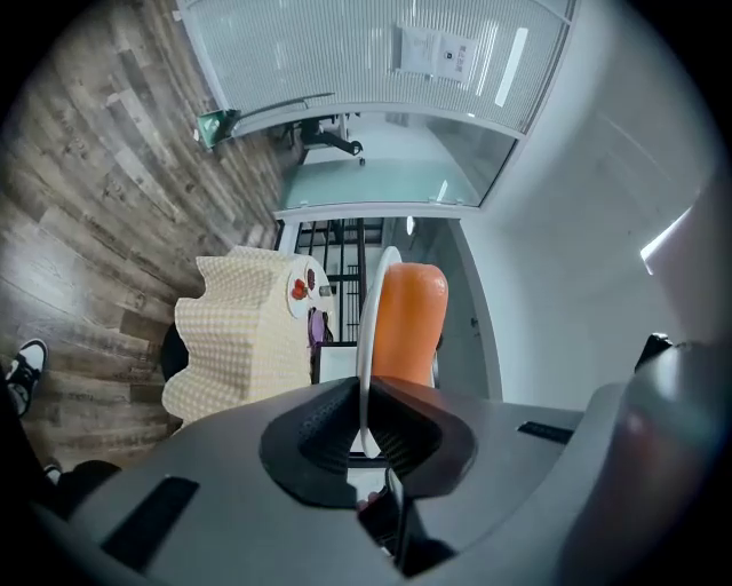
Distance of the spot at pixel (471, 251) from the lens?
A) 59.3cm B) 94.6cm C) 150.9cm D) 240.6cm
C)
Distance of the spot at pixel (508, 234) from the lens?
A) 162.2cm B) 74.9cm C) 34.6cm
A)
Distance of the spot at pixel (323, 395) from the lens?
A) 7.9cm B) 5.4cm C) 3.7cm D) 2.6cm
A)
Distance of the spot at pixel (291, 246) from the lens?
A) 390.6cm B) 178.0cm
B)
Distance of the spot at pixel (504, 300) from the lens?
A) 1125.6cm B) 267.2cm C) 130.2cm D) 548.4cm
C)
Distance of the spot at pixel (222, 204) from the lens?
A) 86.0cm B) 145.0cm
A)
